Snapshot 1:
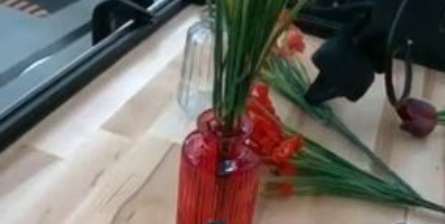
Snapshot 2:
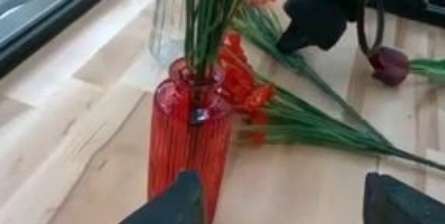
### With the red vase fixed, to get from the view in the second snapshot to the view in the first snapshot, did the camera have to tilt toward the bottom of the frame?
no

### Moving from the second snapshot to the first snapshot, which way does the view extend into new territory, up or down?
up

